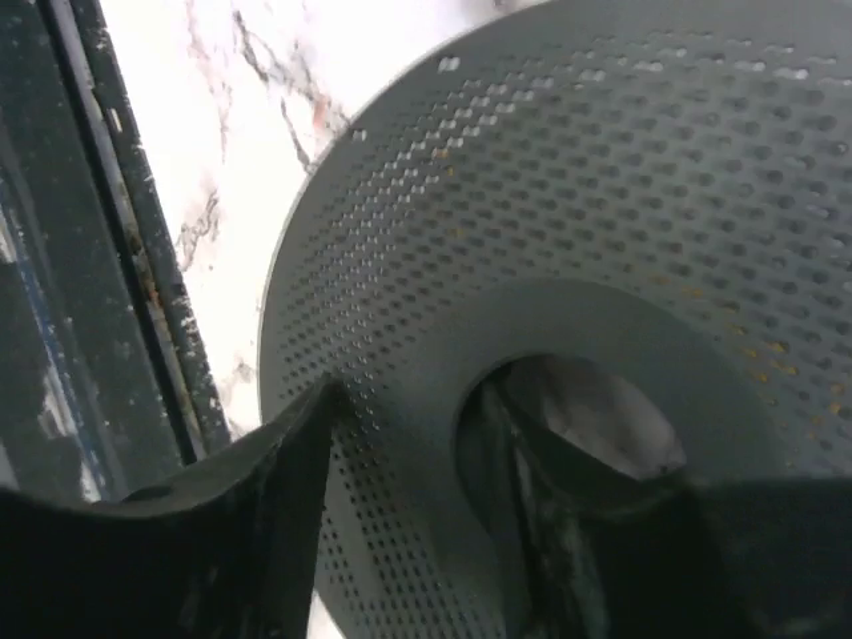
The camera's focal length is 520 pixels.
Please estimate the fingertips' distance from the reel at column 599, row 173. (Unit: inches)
3.0 inches
